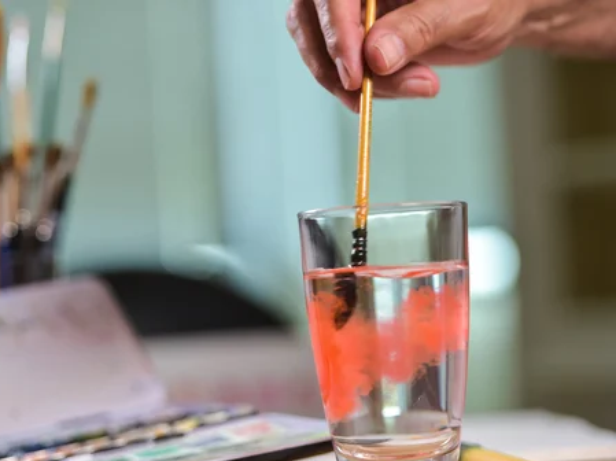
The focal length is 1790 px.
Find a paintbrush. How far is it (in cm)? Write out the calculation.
Location: (18, 151)
Edge pixels: (13, 283), (21, 17)
Size in the image = √((21 - 13)² + (283 - 17)²) = 266 px
Physical size ≈ 17.2 cm
Distance = focal length × physical size / size in the image = 1790 × 17.2 / 266 = 115.7 cm
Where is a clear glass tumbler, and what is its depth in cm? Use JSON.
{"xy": [390, 345], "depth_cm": 73.1}
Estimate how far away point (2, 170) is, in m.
1.125
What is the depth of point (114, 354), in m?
1.028
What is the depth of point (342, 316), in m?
0.739
